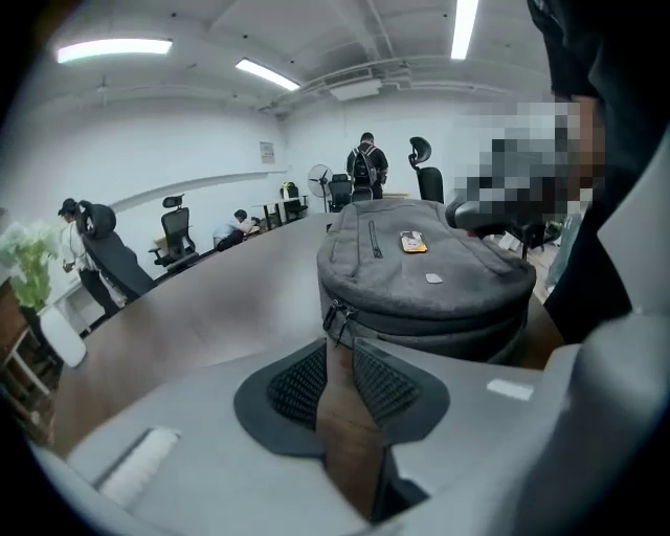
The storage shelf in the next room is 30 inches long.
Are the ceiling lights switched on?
Yes, the ceiling lights are on.

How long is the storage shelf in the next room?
30 inches

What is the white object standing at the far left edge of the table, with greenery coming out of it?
A white vase

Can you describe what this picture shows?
A wide-angle view from above a gripper shows a grey backpack on a brown table in a white-walled office, with several people and black office chairs in the background.

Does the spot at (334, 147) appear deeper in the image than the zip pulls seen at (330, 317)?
yes

